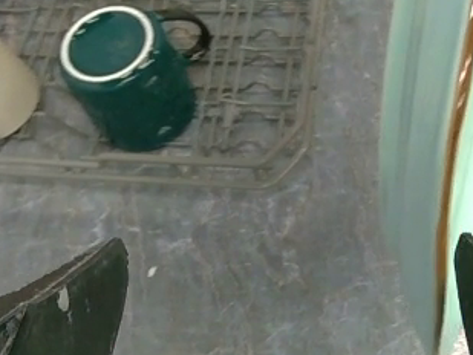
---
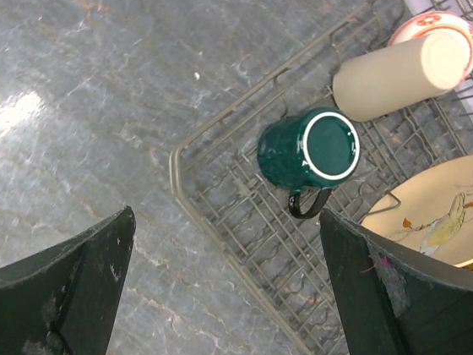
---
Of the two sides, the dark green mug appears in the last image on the right.
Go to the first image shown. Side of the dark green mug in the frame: left.
